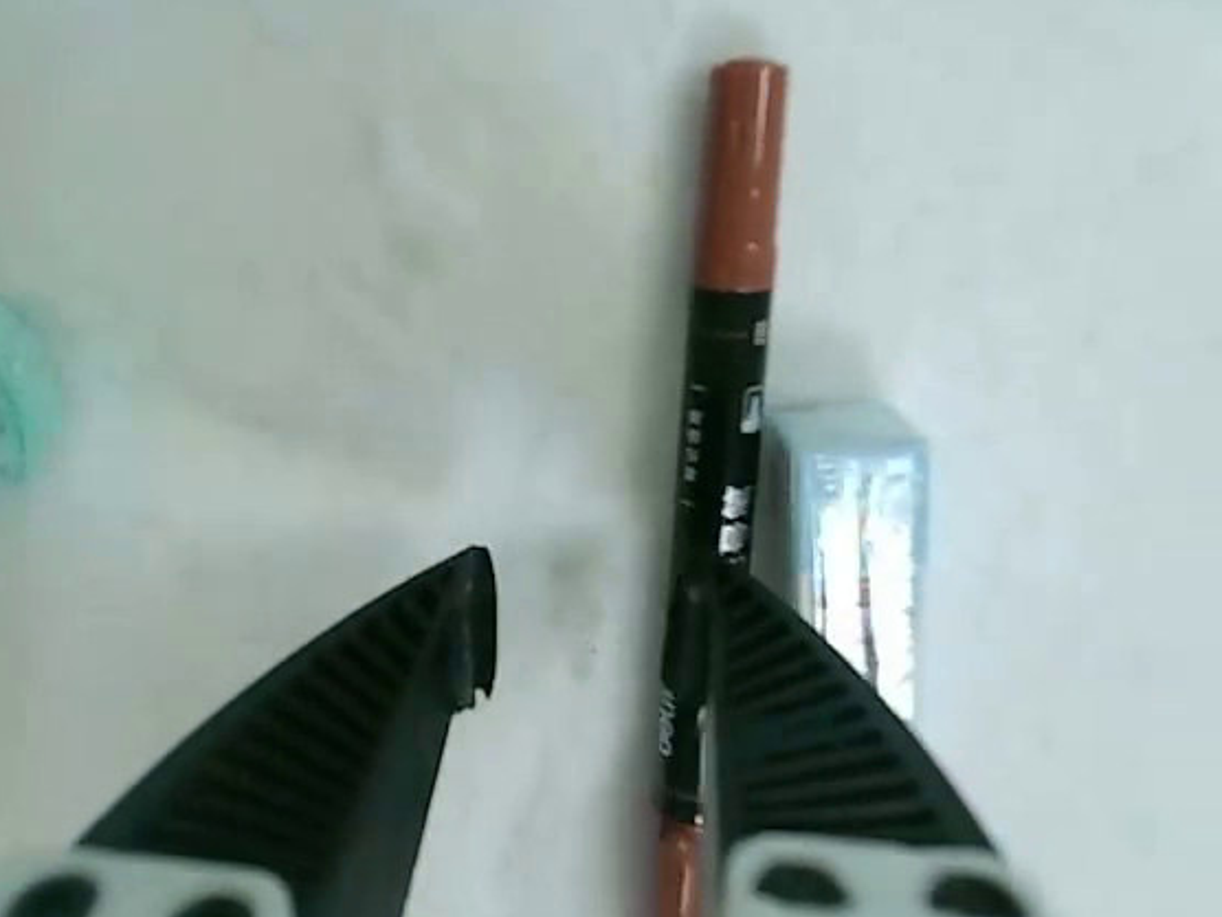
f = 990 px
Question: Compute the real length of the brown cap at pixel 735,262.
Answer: 25 mm

